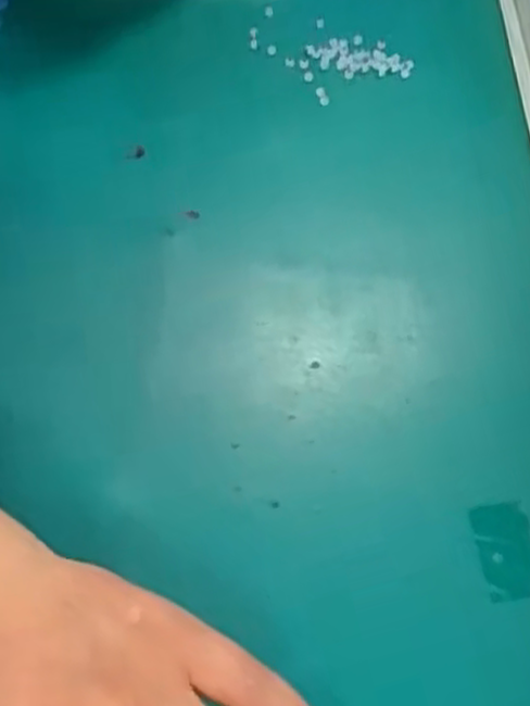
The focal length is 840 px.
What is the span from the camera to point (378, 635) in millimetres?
323

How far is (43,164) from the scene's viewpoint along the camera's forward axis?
41.9 cm

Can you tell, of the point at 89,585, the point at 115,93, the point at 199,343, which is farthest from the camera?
the point at 115,93

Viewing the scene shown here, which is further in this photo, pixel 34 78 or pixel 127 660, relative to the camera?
pixel 34 78

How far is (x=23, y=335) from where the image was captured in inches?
14.97

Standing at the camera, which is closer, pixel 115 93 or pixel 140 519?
pixel 140 519

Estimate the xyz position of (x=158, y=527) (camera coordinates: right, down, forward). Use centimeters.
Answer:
(-4.3, 7.0, 34.2)

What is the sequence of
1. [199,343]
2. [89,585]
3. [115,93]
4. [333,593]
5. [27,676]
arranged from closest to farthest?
[27,676], [89,585], [333,593], [199,343], [115,93]

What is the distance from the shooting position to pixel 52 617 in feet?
0.812

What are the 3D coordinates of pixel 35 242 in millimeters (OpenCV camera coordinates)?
(-107, -52, 399)

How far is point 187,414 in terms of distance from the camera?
0.368 m

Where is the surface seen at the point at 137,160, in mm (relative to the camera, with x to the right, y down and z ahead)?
(-66, -100, 436)

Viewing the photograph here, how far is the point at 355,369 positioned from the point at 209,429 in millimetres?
72

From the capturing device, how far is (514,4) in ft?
1.657

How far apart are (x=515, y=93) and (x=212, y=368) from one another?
0.243m

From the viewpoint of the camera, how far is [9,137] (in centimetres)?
42.2

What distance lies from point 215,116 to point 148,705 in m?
0.313

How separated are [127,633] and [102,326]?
18.0 centimetres

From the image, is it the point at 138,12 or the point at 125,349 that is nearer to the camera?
the point at 125,349

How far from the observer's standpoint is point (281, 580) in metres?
0.330

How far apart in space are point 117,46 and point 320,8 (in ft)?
0.425

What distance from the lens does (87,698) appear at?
229 mm

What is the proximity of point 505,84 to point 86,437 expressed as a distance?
0.305 metres
